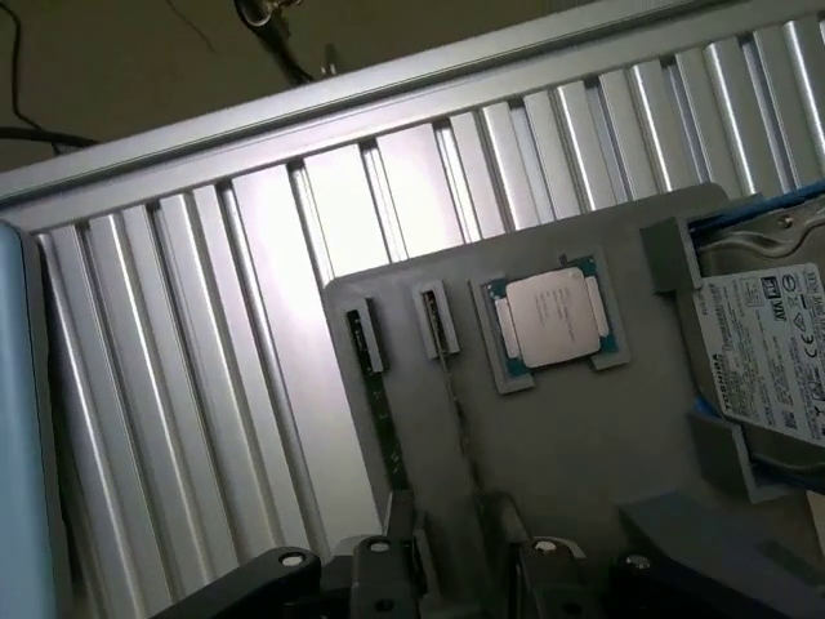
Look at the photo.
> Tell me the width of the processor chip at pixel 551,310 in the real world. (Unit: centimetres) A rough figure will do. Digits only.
4
